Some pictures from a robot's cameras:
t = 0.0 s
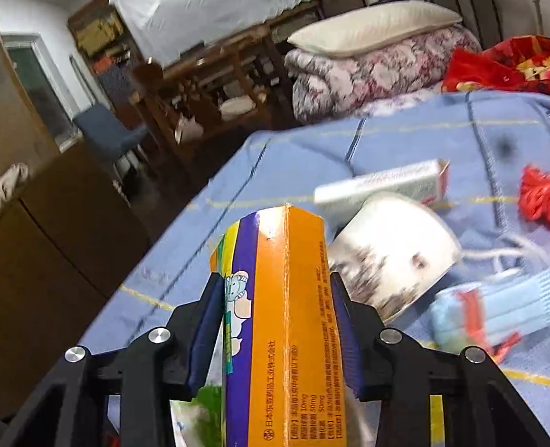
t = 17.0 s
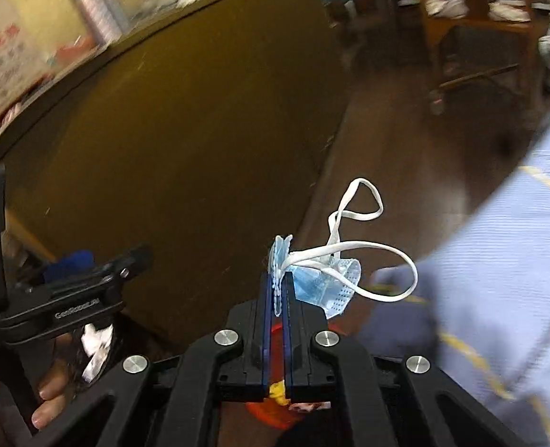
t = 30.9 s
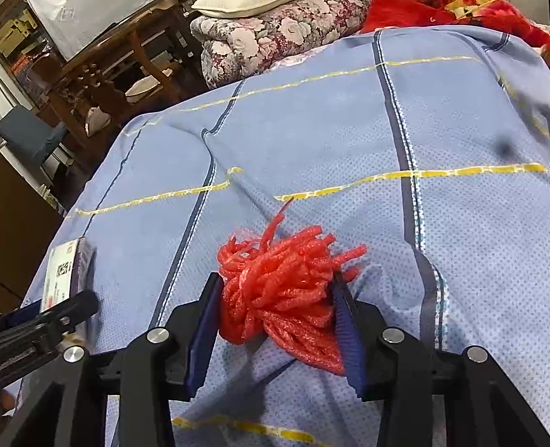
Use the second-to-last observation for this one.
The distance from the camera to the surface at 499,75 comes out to 956 millimeters.
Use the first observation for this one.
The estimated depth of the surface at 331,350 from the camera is 96 millimeters.
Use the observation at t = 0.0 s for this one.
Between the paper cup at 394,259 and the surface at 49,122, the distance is 2841 millimeters.
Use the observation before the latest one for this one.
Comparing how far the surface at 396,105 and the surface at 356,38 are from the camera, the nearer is the surface at 396,105.
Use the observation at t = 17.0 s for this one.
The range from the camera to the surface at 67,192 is 280 millimeters.
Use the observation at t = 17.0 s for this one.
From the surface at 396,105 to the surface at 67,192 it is 1259 millimeters.
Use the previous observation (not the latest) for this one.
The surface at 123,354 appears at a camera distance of 527 millimeters.
